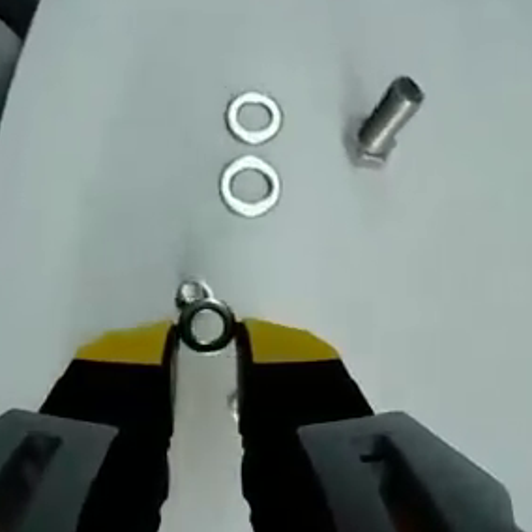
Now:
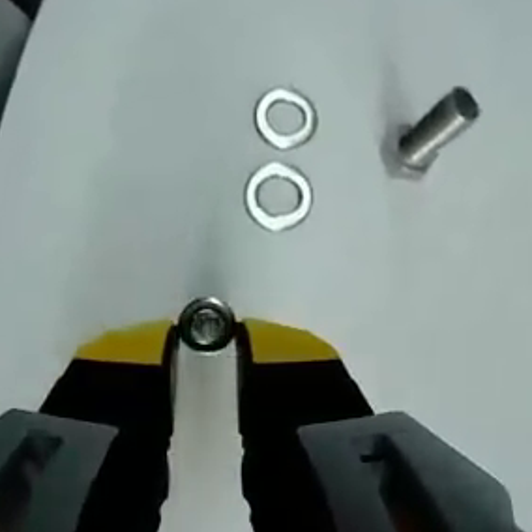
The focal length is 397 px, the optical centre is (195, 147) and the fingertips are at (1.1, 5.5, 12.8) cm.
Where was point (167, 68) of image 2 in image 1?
[146, 78]
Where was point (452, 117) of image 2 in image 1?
[400, 103]
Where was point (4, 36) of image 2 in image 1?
out of view
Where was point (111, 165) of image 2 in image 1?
[99, 171]
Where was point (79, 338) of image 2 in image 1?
[78, 339]
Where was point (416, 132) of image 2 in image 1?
[372, 120]
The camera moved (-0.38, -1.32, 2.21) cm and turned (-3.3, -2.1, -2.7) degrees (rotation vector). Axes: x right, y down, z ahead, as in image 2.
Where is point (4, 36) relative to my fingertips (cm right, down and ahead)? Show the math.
Match in image 1: out of view, so can't triangulate
Depth ≈ 24.2 cm
Right of the camera ≈ -13.1 cm
Down from the camera ≈ -7.6 cm
Offset = (right, down, depth) - fingertips = (-13.1, -7.6, 24.2) - (1.1, 5.5, 12.8) = (-14.2, -13.1, 11.4) cm
Between the fingers? no
